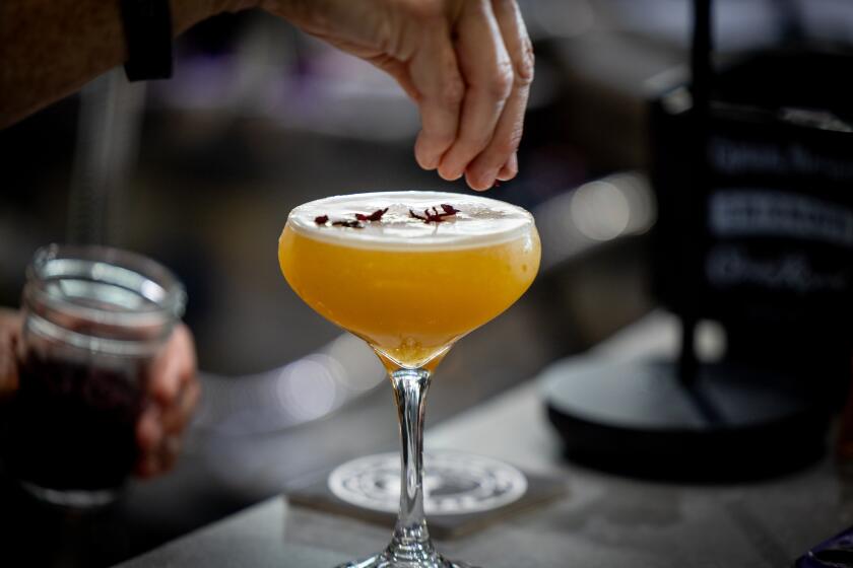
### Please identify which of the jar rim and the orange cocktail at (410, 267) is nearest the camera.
orange cocktail

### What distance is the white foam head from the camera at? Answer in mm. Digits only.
722

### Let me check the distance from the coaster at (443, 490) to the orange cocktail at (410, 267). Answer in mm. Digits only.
184

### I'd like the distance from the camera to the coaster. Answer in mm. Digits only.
861

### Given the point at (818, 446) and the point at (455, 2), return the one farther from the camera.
point at (818, 446)

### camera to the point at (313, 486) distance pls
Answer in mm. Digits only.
862

